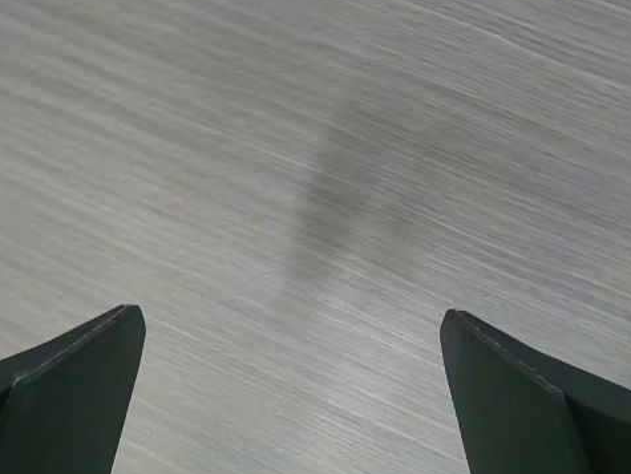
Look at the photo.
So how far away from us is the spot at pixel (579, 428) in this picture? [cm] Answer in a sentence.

The camera is 7.8 centimetres from the spot at pixel (579, 428).

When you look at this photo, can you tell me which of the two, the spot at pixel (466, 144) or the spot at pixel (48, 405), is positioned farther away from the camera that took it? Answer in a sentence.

The spot at pixel (466, 144) is farther.

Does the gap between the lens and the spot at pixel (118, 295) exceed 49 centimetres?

no

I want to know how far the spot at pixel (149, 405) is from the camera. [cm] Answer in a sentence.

It's roughly 31.6 centimetres from the lens.

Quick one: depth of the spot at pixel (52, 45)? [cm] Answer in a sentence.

It's roughly 31.0 centimetres from the lens.

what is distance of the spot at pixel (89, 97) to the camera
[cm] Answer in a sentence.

That's 30.8 centimetres.

